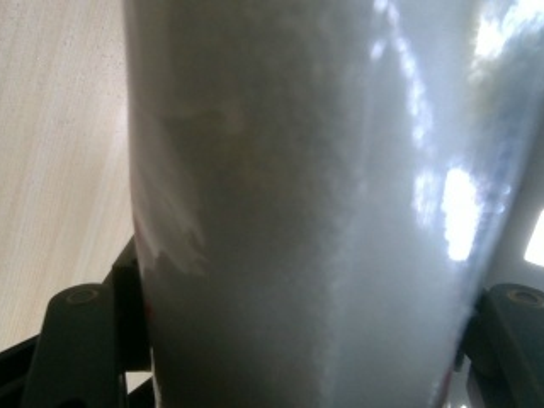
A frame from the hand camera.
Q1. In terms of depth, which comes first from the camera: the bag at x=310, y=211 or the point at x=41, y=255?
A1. the bag at x=310, y=211

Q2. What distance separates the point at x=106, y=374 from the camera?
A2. 5.2 centimetres

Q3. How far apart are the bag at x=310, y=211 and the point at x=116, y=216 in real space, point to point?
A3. 23.5 centimetres

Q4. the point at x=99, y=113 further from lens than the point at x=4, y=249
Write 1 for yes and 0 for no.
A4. 1

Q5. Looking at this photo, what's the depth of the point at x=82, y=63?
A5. 18.6 centimetres

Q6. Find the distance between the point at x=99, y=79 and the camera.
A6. 20.1 centimetres

